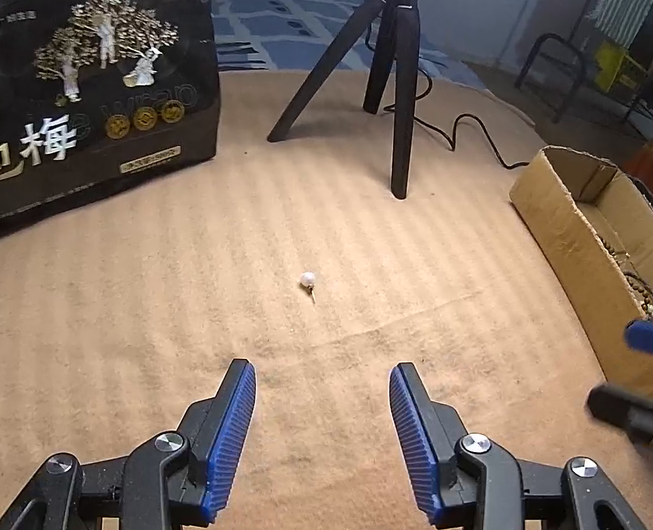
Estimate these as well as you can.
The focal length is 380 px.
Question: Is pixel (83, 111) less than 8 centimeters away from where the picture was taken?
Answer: no

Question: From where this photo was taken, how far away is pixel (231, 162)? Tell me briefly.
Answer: Estimated at 28.6 centimeters.

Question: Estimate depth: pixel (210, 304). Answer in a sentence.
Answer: The camera is 20.6 centimeters from pixel (210, 304).

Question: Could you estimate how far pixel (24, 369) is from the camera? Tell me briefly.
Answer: Roughly 15.3 centimeters.

